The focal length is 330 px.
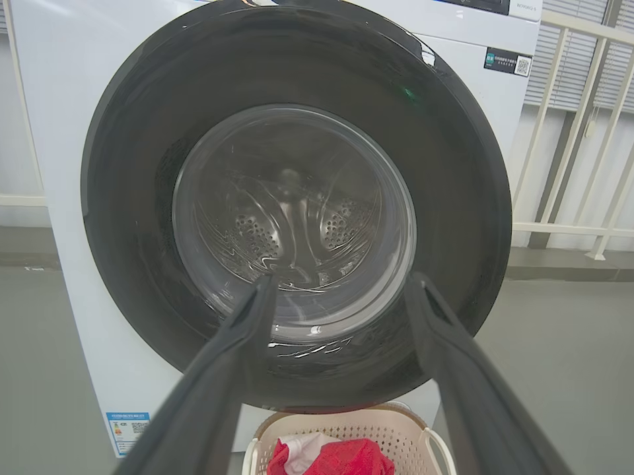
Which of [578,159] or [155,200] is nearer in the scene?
[155,200]

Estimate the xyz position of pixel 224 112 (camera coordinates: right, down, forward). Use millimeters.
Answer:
(-101, -137, 356)

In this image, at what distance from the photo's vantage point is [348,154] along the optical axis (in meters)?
0.413

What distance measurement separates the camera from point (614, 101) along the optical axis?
1.194 metres

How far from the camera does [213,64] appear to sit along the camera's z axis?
31.7 centimetres

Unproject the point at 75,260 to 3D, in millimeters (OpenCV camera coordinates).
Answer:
(-320, 31, 443)

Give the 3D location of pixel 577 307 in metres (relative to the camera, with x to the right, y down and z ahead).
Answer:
(0.992, 0.271, 1.145)

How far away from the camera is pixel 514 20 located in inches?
14.05

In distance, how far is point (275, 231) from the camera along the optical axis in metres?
0.482

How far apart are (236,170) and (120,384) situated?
1.279ft

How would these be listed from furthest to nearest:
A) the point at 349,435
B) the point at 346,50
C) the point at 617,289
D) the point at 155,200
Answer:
1. the point at 617,289
2. the point at 349,435
3. the point at 155,200
4. the point at 346,50

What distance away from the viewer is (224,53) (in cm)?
31.0

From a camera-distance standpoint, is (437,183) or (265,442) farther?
(265,442)

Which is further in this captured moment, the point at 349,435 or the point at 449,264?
the point at 349,435

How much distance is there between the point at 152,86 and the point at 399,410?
1.939ft

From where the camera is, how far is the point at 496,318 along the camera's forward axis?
1.064 metres

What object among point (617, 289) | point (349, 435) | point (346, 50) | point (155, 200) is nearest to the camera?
point (346, 50)

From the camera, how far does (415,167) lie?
33.6 centimetres

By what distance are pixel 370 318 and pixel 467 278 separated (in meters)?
0.156

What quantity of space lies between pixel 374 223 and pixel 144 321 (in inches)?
13.24

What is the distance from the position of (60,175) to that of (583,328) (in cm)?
142.2

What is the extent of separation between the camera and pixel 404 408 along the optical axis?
548 mm

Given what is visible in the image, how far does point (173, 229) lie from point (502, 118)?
1.510ft
